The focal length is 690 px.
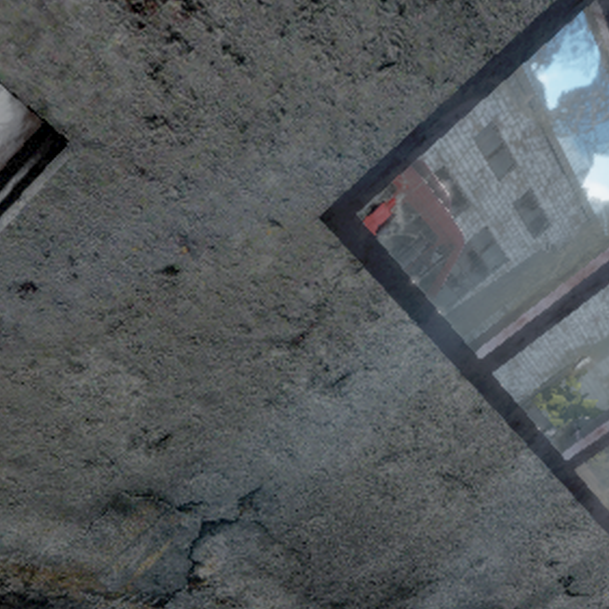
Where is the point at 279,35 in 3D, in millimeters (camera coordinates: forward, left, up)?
(2244, 86, 803)

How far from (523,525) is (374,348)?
217cm

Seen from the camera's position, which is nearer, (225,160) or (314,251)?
(225,160)

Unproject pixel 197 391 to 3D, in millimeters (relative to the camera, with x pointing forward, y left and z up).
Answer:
(2911, 463, -385)

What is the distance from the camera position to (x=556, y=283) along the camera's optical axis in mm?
3467

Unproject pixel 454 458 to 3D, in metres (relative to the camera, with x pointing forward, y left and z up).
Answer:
(3.81, -0.82, -0.87)

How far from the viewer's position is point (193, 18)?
2126 mm

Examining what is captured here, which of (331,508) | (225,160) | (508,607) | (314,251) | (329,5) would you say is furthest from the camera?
(508,607)

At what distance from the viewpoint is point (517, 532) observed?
451cm

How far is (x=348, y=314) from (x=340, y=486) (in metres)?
1.14

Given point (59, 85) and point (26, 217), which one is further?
point (26, 217)

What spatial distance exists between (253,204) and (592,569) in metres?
4.31

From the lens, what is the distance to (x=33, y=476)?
2.86m

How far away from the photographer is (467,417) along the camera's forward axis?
3634 mm

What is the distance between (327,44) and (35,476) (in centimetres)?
206

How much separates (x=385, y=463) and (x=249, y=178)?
6.02ft

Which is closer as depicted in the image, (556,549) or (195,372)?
(195,372)

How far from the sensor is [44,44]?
202 cm

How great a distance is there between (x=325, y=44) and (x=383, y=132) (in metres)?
0.39

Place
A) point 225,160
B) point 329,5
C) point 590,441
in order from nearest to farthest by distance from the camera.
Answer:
point 329,5 < point 225,160 < point 590,441

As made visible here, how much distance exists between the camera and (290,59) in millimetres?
2294

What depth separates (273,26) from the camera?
2223mm

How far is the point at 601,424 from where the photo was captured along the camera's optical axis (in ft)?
14.1
